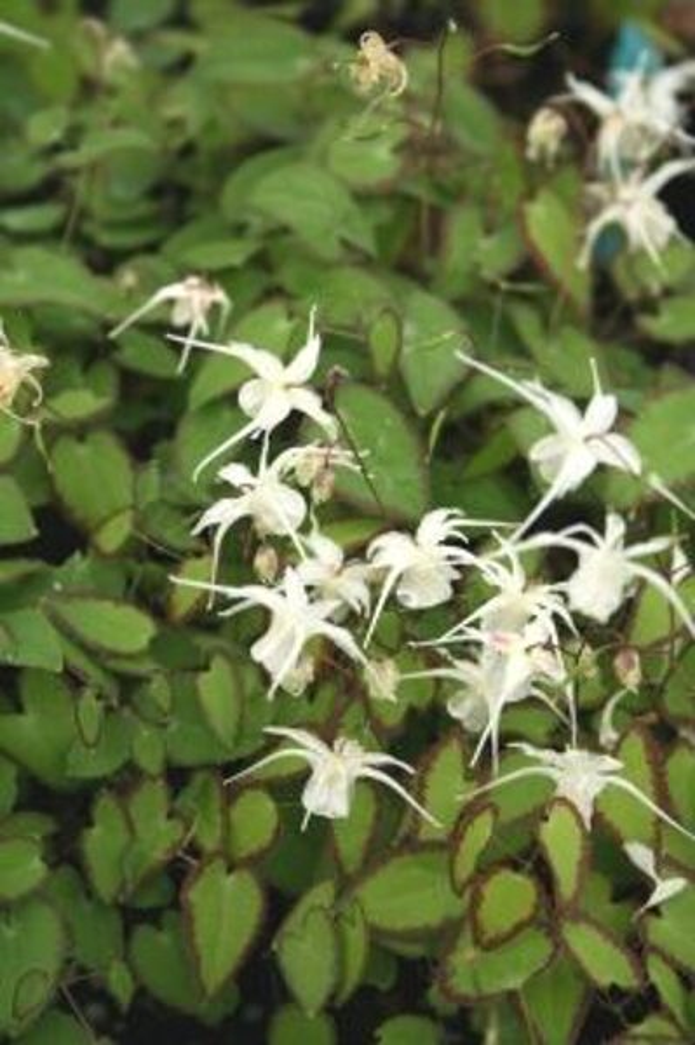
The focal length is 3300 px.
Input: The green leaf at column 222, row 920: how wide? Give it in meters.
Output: approx. 0.015m
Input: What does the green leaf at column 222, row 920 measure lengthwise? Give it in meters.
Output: approx. 0.027m
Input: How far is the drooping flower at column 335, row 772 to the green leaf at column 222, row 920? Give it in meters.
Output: approx. 0.041m
